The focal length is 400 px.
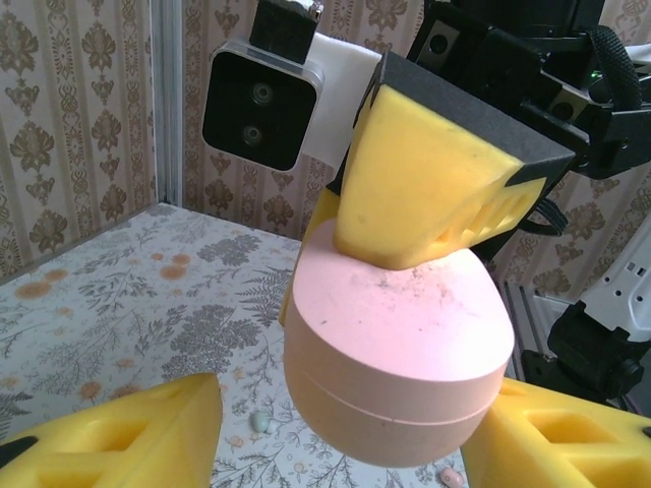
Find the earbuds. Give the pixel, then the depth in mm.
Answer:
[259, 420], 417 mm

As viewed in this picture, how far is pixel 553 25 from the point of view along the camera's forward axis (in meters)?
0.172

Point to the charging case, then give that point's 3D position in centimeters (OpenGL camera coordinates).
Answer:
(397, 346), at (1.0, -1.6, -6.1)

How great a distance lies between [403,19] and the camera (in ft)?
2.102

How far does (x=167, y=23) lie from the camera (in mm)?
727

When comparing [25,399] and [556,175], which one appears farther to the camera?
[25,399]

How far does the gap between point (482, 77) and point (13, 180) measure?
0.656 meters

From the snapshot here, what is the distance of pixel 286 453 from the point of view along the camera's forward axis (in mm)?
391

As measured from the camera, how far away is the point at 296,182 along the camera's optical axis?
810mm

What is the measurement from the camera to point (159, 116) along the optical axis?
2.630 feet

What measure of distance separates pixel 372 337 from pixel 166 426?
0.038m

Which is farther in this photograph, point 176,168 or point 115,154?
point 176,168

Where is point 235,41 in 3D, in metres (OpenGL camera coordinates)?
(-0.035, 0.076, -0.147)

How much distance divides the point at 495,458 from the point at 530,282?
787 millimetres

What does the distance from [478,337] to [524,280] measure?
0.789 m

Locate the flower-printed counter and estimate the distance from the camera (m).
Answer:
[112, 305], 0.537 m

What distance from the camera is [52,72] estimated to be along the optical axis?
56.8cm

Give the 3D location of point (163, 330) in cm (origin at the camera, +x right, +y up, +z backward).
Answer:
(-21.4, -11.2, -51.0)

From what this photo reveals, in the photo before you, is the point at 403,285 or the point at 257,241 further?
the point at 257,241

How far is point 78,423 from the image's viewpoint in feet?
0.217
